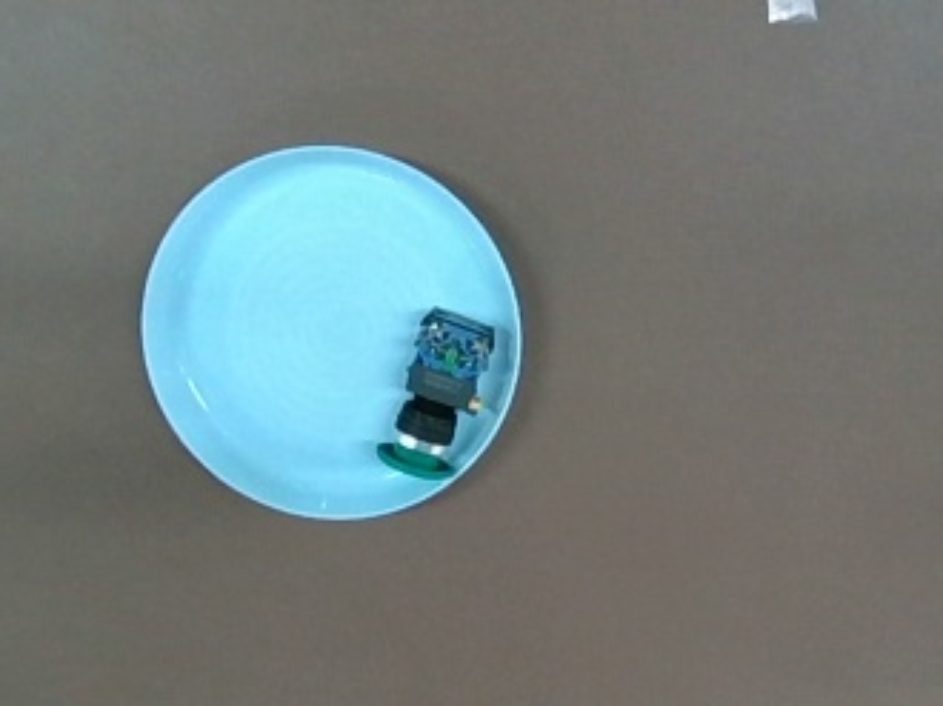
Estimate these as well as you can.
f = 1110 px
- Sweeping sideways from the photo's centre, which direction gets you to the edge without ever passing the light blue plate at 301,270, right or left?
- Right
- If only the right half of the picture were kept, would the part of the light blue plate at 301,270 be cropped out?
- Yes
